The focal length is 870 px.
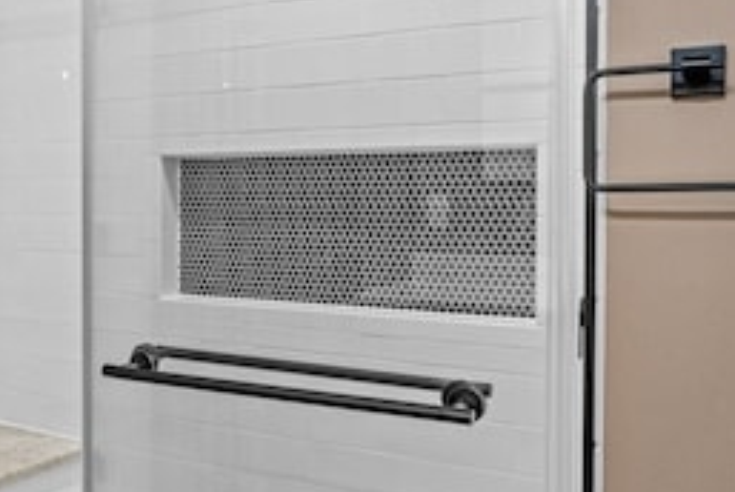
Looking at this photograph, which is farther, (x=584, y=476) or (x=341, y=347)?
(x=341, y=347)

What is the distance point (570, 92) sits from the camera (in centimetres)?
129

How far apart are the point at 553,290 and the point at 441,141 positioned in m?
0.29

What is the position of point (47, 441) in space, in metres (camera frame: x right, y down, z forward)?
(-0.87, 0.53, 2.28)

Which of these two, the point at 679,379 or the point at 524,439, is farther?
the point at 524,439

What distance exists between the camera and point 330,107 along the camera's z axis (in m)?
1.49

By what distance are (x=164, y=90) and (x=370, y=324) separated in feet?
1.80

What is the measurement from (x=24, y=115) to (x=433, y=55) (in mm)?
1344

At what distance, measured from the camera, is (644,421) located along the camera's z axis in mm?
1196

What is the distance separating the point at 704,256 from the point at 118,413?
1011 millimetres

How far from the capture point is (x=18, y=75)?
2.28 m

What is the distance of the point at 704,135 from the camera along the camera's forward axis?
1156mm

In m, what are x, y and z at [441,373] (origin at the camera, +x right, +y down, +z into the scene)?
(0.11, 0.20, 1.48)

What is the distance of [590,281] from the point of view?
124 centimetres

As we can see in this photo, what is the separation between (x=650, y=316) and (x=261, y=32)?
765 mm

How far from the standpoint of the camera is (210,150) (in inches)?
60.4

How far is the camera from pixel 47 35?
2.24m

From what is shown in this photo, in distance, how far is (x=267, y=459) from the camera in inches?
63.0

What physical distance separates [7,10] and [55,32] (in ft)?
0.61

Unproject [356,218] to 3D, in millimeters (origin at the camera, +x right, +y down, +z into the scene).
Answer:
(-27, -48, 1510)

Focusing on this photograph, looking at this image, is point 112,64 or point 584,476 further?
point 112,64
